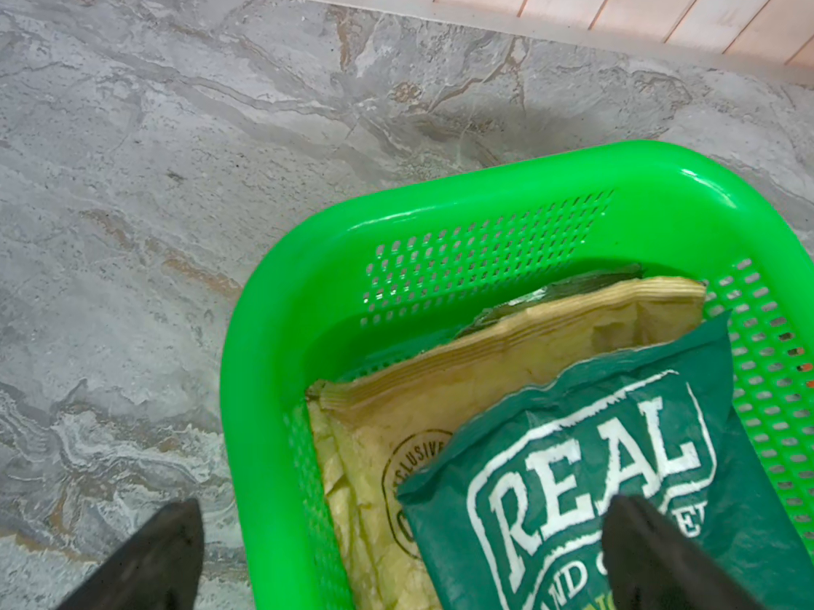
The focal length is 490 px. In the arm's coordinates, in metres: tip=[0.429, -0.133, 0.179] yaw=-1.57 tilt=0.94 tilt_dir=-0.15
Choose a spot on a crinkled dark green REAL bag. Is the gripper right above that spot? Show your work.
Crinkled dark green REAL bag: at (586, 471)
Going straight down, the gripper lands at: (347, 505)
Gap right in the image: about 0.096 m
Gap up in the image: about 0.011 m
Image right, in the arm's axes = (cos(yaw), sin(yaw)) = (cos(-1.57), sin(-1.57)) = (0.001, -1.000)
Image up, in the arm's axes = (-sin(yaw), cos(yaw)) = (1.000, 0.001)
Move = gap right * image right + gap up * image up = 0.096 * (0.001, -1.000) + 0.011 * (1.000, 0.001) = (0.011, -0.096) m
Goal = tip + move = (0.429, -0.133) + (0.011, -0.096) = (0.440, -0.229) m
Length of the move = sqrt(0.011^2 + (-0.096)^2) = 0.097 m
Lined up (within 0.02 m)? 0.097 >= 0.02, so no
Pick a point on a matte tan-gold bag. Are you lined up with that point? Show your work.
Matte tan-gold bag: at (549, 336)
Going straight down, the gripper lands at: (347, 505)
Gap right in the image: about 0.094 m
Gap up in the image: about 0.068 m
Image right, in the arm's axes = (cos(yaw), sin(yaw)) = (cos(-1.57), sin(-1.57)) = (0.001, -1.000)
Image up, in the arm's axes = (-sin(yaw), cos(yaw)) = (1.000, 0.001)
Move = gap right * image right + gap up * image up = 0.094 * (0.001, -1.000) + 0.068 * (1.000, 0.001) = (0.068, -0.094) m
Goal = tip + move = (0.429, -0.133) + (0.068, -0.094) = (0.497, -0.227) m
Length of the move = sqrt(0.068^2 + (-0.094)^2) = 0.116 m
Lined up (within 0.02 m)? 0.116 >= 0.02, so no
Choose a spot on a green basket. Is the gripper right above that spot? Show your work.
Green basket: at (474, 184)
Going straight down, the gripper lands at: (347, 505)
Gap right in the image: about 0.043 m
Gap up in the image: about 0.114 m
Image right, in the arm's axes = (cos(yaw), sin(yaw)) = (cos(-1.57), sin(-1.57)) = (0.001, -1.000)
Image up, in the arm's axes = (-sin(yaw), cos(yaw)) = (1.000, 0.001)
Move = gap right * image right + gap up * image up = 0.043 * (0.001, -1.000) + 0.114 * (1.000, 0.001) = (0.114, -0.043) m
Goal = tip + move = (0.429, -0.133) + (0.114, -0.043) = (0.543, -0.176) m
Length of the move = sqrt(0.114^2 + (-0.043)^2) = 0.122 m
Lined up (within 0.02 m)? 0.122 >= 0.02, so no
